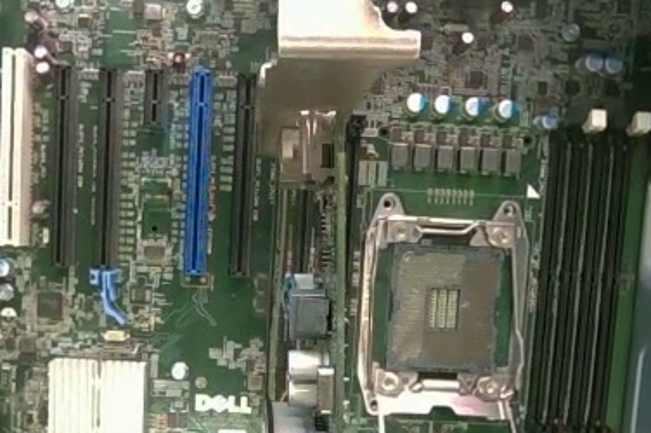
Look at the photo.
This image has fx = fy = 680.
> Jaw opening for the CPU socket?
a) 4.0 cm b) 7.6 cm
b
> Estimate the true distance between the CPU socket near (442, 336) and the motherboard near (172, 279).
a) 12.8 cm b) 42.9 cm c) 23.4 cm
a
